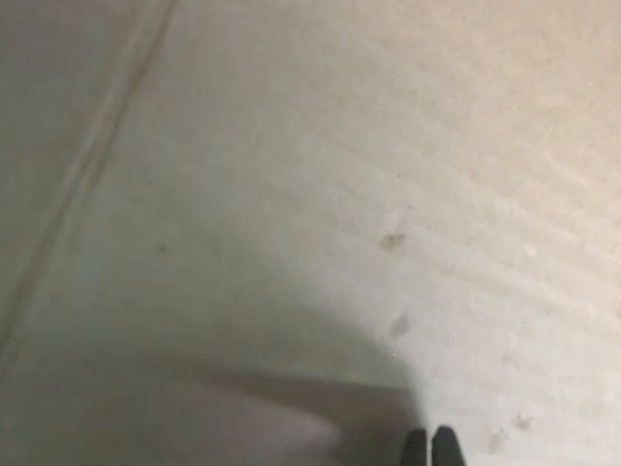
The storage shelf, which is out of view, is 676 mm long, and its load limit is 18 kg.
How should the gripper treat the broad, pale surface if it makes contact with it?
It should press only lightly, so that the surface is not dented or torn.
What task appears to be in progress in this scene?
Unclear; possibly moving over a cardboard-like surface
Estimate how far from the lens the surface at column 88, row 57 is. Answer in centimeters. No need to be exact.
8 cm.
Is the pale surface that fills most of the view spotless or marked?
The surface is marked with several small, dark spots.
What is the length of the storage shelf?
The storage shelf is 676 mm long.
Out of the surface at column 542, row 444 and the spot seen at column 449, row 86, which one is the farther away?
The surface at column 542, row 444.
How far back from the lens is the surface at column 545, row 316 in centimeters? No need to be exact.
11 cm.
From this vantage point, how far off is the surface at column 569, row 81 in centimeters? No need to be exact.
10 cm.
